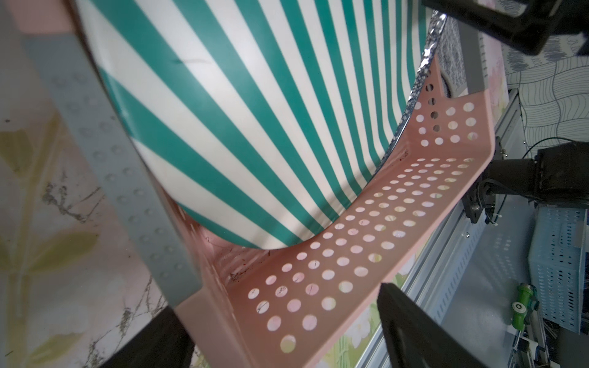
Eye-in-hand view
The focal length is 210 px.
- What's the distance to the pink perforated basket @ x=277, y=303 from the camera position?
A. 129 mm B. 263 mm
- A
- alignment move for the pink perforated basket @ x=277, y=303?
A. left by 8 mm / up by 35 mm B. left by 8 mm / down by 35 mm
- B
